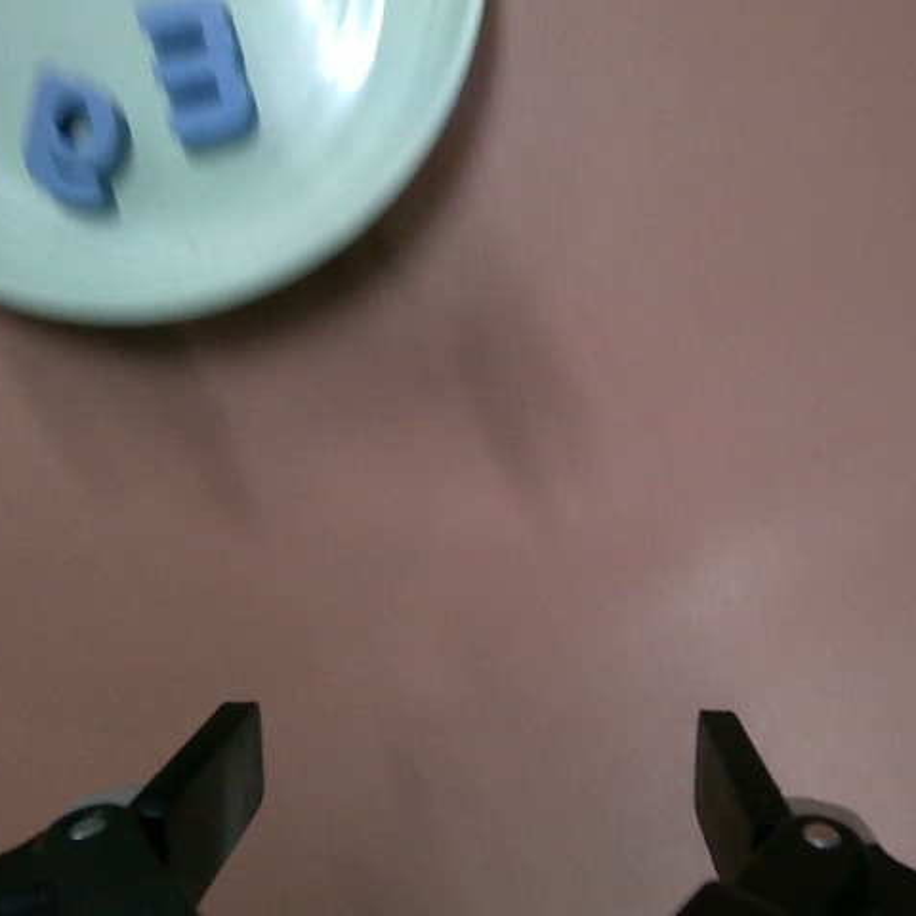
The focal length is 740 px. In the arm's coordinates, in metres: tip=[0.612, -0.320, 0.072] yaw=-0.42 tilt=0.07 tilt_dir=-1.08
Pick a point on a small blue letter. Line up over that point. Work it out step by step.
Small blue letter: pixel (201, 67)
Where the gripper would land: (482, 625)
Gap right in the image: about -0.072 m
Gap up in the image: about 0.168 m
Image right, in the arm's axes = (cos(yaw), sin(yaw)) = (cos(-0.42), sin(-0.42)) = (0.913, -0.408)
Image up, in the arm's axes = (-sin(yaw), cos(yaw)) = (0.408, 0.913)
Move = gap right * image right + gap up * image up = -0.072 * (0.913, -0.408) + 0.168 * (0.408, 0.913) = (0.003, 0.183) m
Goal = tip + move = (0.612, -0.320) + (0.003, 0.183) = (0.615, -0.137) m
Length of the move = sqrt(0.003^2 + 0.183^2) = 0.183 m
Already lined up (within 0.02 m)? 0.183 >= 0.02, so no
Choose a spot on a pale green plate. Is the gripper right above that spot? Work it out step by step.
Pale green plate: pixel (353, 77)
Where the gripper would land: (482, 625)
Gap right in the image: about -0.032 m
Gap up in the image: about 0.168 m
Image right, in the arm's axes = (cos(yaw), sin(yaw)) = (cos(-0.42), sin(-0.42)) = (0.913, -0.408)
Image up, in the arm's axes = (-sin(yaw), cos(yaw)) = (0.408, 0.913)
Move = gap right * image right + gap up * image up = -0.032 * (0.913, -0.408) + 0.168 * (0.408, 0.913) = (0.039, 0.166) m
Goal = tip + move = (0.612, -0.320) + (0.039, 0.166) = (0.651, -0.154) m
Length of the move = sqrt(0.039^2 + 0.166^2) = 0.171 m
Lined up (within 0.02 m)? 0.171 >= 0.02, so no
